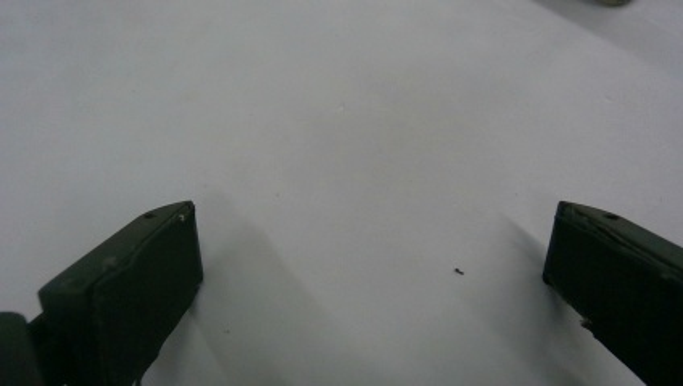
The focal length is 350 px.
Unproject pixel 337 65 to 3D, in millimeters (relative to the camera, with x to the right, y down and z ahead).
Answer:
(-1, -48, 131)

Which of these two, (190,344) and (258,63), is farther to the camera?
(258,63)

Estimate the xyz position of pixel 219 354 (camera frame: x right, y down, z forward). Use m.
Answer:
(-0.030, 0.041, 0.087)

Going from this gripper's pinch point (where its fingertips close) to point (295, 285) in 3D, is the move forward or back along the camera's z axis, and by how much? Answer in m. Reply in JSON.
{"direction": "back", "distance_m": 0.018}

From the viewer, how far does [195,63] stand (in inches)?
5.17

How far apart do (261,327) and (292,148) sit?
0.06m

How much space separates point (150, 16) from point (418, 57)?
0.11 metres

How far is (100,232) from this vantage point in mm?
102

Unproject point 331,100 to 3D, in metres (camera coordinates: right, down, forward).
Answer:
(-0.003, -0.032, 0.123)

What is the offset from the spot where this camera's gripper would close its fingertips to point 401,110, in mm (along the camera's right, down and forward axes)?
(12, -35, 9)

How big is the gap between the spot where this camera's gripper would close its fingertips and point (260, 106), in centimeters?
5.3

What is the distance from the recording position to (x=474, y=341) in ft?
0.29

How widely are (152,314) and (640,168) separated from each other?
142 mm

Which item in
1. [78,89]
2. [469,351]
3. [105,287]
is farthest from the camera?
[78,89]

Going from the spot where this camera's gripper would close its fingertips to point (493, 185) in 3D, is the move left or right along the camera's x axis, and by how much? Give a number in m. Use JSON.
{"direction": "right", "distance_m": 0.038}

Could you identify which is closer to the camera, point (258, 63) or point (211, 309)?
point (211, 309)

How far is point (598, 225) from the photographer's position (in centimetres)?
7.0

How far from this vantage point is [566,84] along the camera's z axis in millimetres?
126

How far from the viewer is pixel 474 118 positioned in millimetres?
119

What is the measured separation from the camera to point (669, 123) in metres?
0.12

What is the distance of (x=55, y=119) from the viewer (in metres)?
0.12

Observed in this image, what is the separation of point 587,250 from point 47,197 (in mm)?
146

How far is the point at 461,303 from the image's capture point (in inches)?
3.63

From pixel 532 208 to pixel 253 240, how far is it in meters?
0.08

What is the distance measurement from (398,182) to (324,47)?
64mm

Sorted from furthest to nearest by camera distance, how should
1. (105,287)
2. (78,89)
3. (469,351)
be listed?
(78,89) > (469,351) > (105,287)

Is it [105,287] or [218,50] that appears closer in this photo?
[105,287]
